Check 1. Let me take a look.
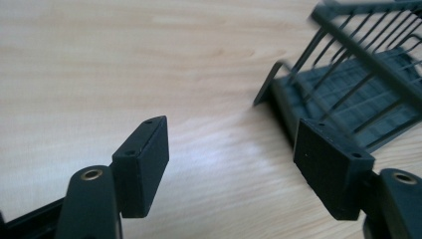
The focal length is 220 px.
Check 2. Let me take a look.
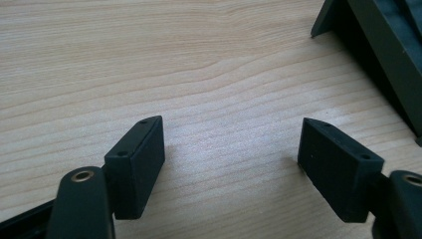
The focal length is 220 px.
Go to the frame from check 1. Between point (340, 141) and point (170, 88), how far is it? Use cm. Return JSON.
{"answer_cm": 16.2}

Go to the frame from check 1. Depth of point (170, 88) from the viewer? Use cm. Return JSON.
{"answer_cm": 20.8}

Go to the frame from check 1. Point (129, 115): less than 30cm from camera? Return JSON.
{"answer": true}

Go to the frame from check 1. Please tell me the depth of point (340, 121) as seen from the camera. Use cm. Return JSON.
{"answer_cm": 16.7}

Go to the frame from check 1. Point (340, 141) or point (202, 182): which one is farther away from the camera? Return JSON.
{"answer": "point (202, 182)"}

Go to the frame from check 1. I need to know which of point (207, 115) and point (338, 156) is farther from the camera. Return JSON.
{"answer": "point (207, 115)"}

